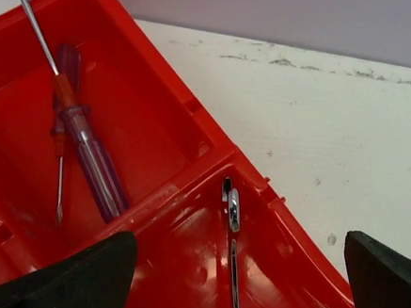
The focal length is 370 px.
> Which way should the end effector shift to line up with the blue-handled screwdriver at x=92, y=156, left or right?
left
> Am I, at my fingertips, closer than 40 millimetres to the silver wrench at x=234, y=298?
Nope
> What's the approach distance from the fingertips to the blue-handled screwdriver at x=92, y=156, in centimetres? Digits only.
8
